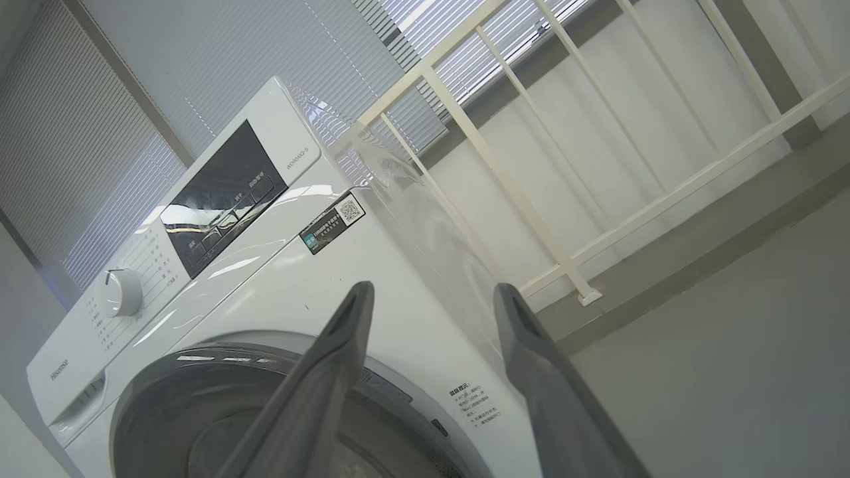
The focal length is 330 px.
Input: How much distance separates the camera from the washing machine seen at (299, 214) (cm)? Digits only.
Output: 28.3
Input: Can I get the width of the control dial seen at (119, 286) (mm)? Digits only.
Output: 43
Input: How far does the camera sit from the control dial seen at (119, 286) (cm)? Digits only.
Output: 33.1
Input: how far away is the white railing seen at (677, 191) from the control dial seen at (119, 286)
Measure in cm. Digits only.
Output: 130.8
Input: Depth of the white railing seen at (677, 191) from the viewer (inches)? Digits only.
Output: 39.4
